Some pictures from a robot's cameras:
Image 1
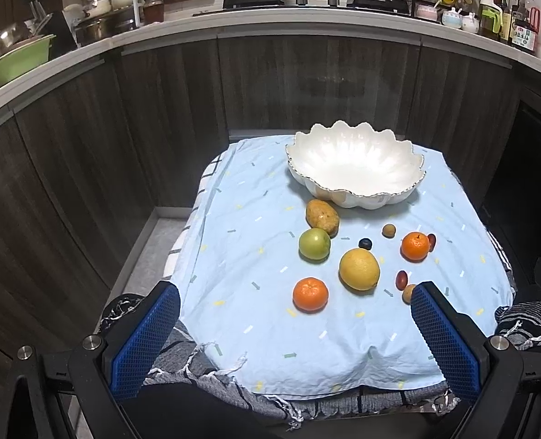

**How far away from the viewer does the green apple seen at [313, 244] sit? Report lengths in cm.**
39.8 centimetres.

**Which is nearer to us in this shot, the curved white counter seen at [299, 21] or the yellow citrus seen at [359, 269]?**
The yellow citrus.

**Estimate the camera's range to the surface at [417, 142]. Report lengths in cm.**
80.8 centimetres.

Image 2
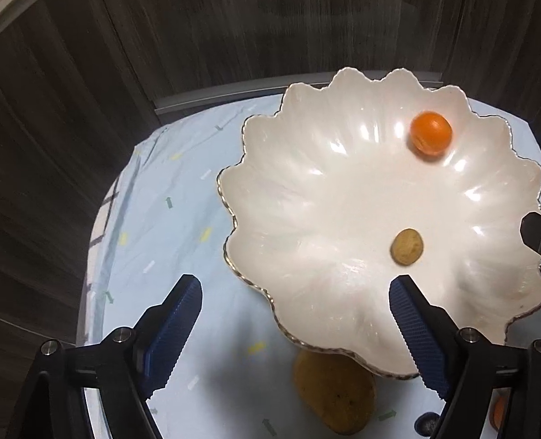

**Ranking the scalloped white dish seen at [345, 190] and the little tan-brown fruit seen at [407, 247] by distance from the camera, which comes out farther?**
The scalloped white dish.

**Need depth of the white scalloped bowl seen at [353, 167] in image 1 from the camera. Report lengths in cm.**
59.0 centimetres.

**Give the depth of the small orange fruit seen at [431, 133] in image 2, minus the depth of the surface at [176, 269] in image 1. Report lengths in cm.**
-19.1 centimetres.

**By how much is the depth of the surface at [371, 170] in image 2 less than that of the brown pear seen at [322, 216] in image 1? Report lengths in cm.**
18.8 centimetres.

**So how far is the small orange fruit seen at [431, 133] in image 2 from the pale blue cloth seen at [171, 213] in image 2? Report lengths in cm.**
26.6 centimetres.

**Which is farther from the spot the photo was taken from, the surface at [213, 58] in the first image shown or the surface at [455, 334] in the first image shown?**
The surface at [213, 58] in the first image shown.

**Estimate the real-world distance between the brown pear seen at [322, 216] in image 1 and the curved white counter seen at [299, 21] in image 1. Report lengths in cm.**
52.6 centimetres.

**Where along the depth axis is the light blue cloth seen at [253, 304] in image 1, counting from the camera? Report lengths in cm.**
36.7 centimetres.

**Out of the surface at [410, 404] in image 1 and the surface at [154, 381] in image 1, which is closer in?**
The surface at [154, 381] in image 1.

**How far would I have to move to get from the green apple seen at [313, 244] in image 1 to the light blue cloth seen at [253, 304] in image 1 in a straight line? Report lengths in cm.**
12.1 centimetres.

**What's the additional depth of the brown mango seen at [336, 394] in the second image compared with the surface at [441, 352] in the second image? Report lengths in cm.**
9.1 centimetres.

